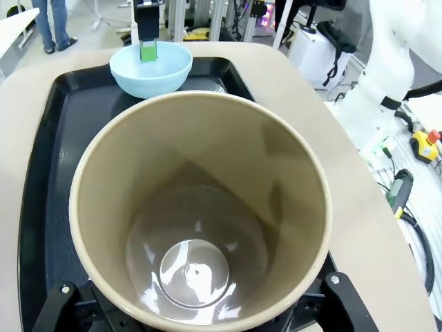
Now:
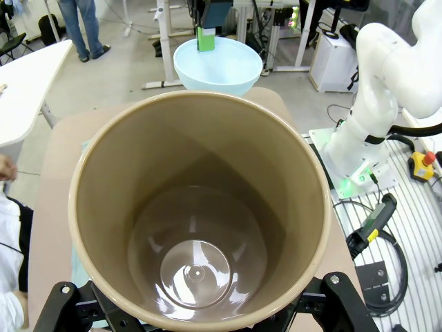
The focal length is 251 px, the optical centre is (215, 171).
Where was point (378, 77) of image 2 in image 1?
[396, 33]
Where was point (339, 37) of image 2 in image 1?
[316, 32]
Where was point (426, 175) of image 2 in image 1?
[431, 154]
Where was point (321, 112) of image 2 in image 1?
hidden
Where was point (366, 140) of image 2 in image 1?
[382, 104]
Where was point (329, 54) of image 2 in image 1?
[306, 48]
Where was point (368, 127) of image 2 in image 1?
[385, 87]
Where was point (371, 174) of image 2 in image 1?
[383, 148]
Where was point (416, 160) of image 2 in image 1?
[420, 139]
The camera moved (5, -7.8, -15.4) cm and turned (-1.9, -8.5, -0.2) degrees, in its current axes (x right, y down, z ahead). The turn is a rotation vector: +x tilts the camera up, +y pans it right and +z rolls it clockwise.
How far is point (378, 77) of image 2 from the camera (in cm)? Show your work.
Match in image 1: (396, 33)
Lens distortion: too large to triangulate
Estimated depth ≈ 42.5 cm
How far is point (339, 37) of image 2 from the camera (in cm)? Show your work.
Match in image 1: (316, 32)
Lens distortion: too large to triangulate
Estimated depth ≈ 165.5 cm
